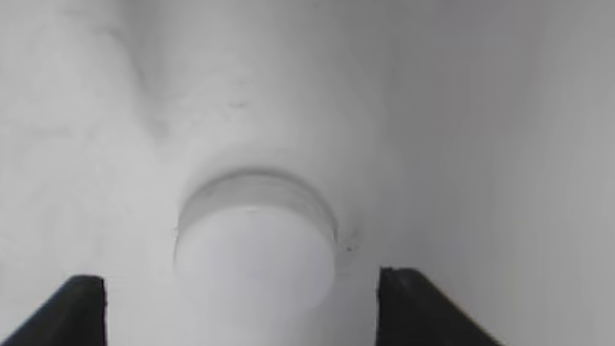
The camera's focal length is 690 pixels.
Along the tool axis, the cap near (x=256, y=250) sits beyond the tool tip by 0.040m.
